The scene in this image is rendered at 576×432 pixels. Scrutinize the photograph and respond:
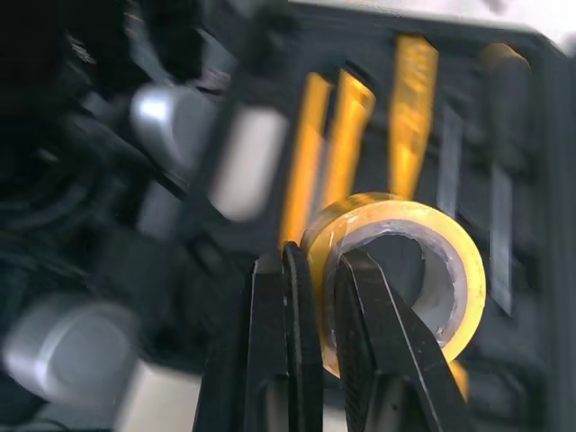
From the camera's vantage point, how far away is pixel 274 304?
6.7cm

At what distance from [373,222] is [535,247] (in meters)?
0.138

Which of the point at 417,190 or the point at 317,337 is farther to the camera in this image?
the point at 417,190

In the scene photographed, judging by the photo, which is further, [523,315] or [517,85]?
[517,85]

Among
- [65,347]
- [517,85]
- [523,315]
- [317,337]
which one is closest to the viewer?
[317,337]

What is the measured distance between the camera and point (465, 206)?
18.4 centimetres

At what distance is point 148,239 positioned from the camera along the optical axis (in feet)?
0.548

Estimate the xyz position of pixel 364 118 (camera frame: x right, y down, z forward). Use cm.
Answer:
(4.6, -5.8, 20.7)

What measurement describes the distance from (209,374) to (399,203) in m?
0.057

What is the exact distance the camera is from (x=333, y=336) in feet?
0.287

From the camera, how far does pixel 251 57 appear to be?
217mm

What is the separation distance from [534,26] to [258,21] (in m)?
0.193

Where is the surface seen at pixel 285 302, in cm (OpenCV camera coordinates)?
(0.0, 1.7, 6.8)

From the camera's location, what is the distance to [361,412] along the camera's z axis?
63mm

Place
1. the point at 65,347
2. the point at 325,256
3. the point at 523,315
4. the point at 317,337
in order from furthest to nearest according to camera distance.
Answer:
the point at 65,347
the point at 523,315
the point at 325,256
the point at 317,337

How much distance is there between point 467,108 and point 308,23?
0.381ft

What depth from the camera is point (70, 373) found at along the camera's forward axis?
0.275 m

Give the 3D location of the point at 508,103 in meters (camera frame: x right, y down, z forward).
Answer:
(0.127, -0.065, 0.199)

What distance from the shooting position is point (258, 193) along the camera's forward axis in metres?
0.193

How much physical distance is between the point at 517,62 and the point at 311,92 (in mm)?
123

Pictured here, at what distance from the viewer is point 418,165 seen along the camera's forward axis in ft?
0.641

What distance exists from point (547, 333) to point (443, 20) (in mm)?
189
